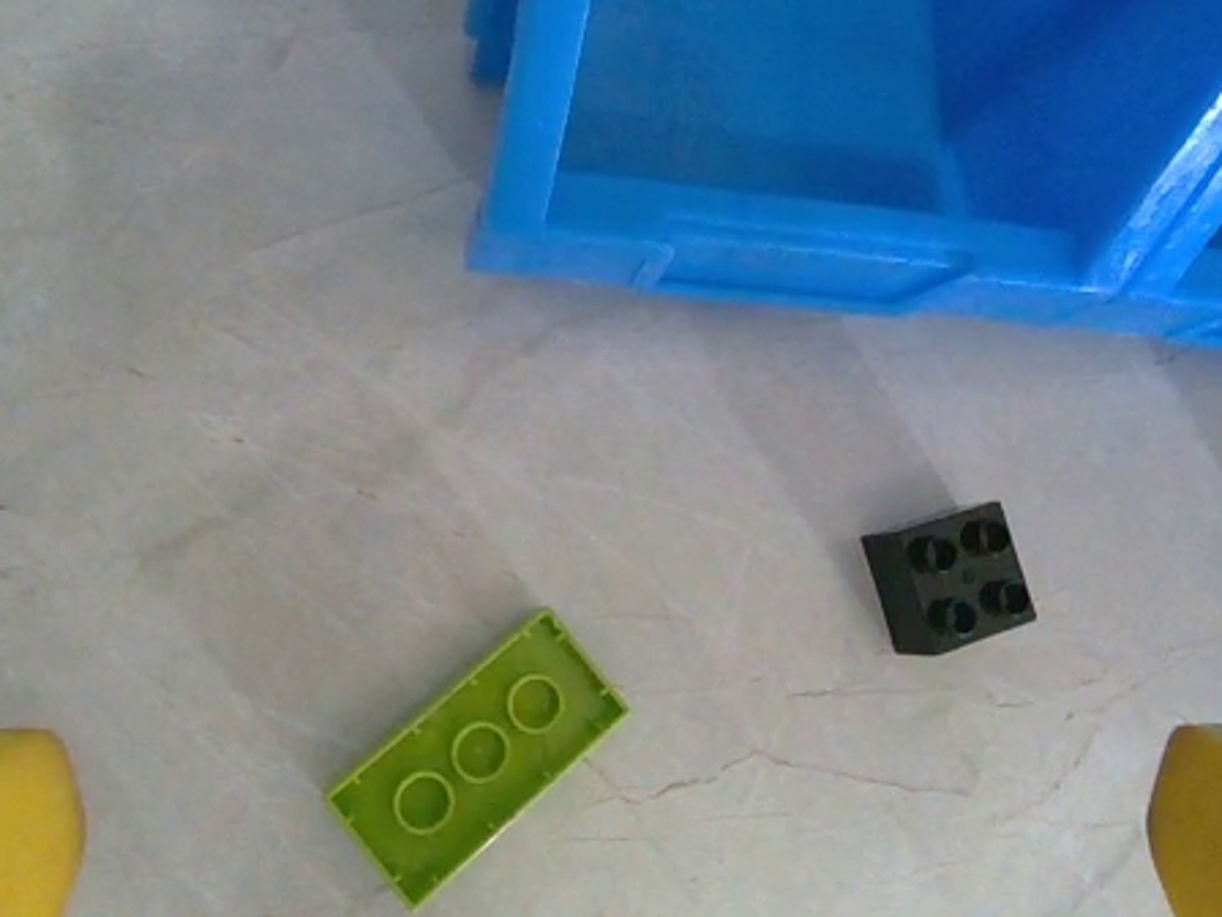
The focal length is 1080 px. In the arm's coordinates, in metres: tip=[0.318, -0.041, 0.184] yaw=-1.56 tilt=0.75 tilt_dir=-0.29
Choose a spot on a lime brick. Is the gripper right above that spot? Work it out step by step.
Lime brick: at (478, 751)
Where the gripper would land: (423, 713)
Offset right in the image: about 0.013 m
Offset up in the image: about -0.009 m
Image right, in the arm's axes = (cos(yaw), sin(yaw)) = (cos(-1.56), sin(-1.56)) = (0.011, -1.000)
Image up, in the arm's axes = (-sin(yaw), cos(yaw)) = (1.000, 0.011)
Move = offset right * image right + offset up * image up = 0.013 * (0.011, -1.000) + (-0.009) * (1.000, 0.011) = (-0.009, -0.013) m
Target = tip + move = (0.318, -0.041) + (-0.009, -0.013) = (0.309, -0.054) m
Distance to move = sqrt((-0.009)^2 + (-0.013)^2) = 0.016 m
Lined up (within 0.02 m)? 0.016 < 0.02, so yes
